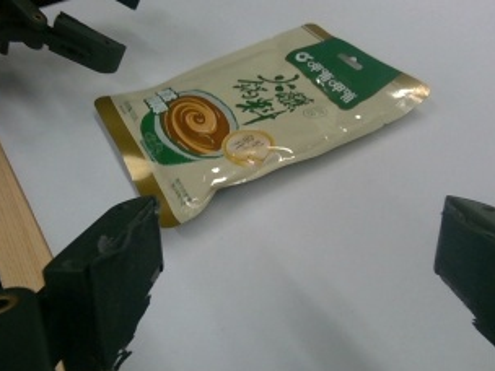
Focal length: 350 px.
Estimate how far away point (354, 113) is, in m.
0.222
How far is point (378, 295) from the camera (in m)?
0.164
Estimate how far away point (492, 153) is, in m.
0.210
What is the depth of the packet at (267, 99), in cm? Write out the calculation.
Actual size ≈ 18.1 cm
Edge pixels: (127, 167), (365, 52)
Size in the image = √((365 - 127)² + (167 - 52)²) = 264 px
Depth = focal length · actual size / size in the image = 350 · 18.1 / 264 = 24.0 cm
